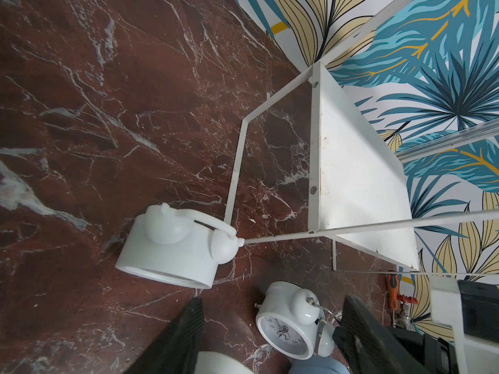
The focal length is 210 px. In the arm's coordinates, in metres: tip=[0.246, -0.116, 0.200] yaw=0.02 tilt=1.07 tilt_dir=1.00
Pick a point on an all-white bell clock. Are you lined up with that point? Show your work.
All-white bell clock: pixel (168, 255)
Going straight down, the gripper lands at: (142, 283)
Error right in the image ≈ -0.011 m (measured parallel to the ground, though from here the point appears right of the landing spot)
Error up in the image ≈ 0.023 m
Image right, in the arm's axes = (cos(yaw), sin(yaw)) = (cos(0.02), sin(0.02)) = (1.000, 0.020)
Image up, in the arm's axes = (-sin(yaw), cos(yaw)) = (-0.020, 1.000)
Move = error right × image right + error up × image up = -0.011 × (1.000, 0.020) + 0.023 × (-0.020, 1.000) = (-0.011, 0.023) m
Target = tip + move = (0.246, -0.116) + (-0.011, 0.023) = (0.235, -0.093) m
Distance to move = √((-0.011)² + 0.023²) = 0.025 m
Lined up (within 0.02 m)? 0.025 ≥ 0.02, so no
